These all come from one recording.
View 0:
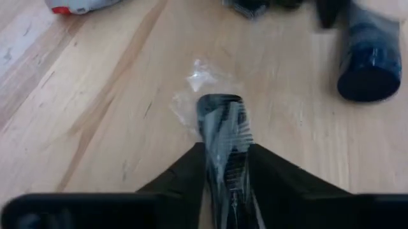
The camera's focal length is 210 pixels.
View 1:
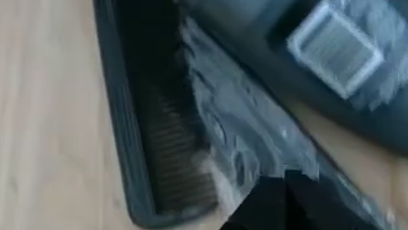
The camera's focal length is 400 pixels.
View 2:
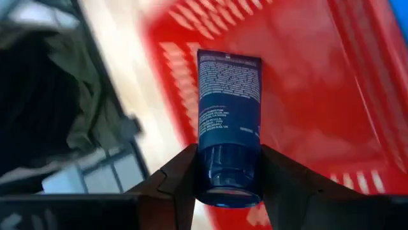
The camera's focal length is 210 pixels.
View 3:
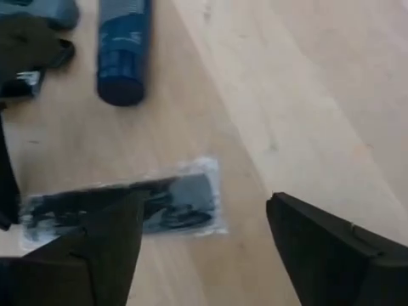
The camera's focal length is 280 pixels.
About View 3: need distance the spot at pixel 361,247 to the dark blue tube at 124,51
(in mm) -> Around 144 millimeters, point to point.
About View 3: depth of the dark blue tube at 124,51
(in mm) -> The dark blue tube at 124,51 sits about 154 millimeters away.
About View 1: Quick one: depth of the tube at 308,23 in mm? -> Looks like 102 millimeters.
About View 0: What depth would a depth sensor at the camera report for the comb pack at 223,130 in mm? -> About 94 millimeters from the camera.
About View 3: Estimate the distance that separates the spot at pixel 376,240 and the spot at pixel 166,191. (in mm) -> 107 millimeters or so.
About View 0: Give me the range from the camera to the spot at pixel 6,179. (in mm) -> Close to 85 millimeters.
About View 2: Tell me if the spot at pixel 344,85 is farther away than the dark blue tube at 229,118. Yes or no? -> Yes.
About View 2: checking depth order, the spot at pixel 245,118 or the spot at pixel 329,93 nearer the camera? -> That would be the spot at pixel 245,118.
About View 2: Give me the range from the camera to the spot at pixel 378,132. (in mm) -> The depth is 126 millimeters.
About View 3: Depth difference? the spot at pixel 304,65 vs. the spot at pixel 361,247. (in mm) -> About 87 millimeters further away.
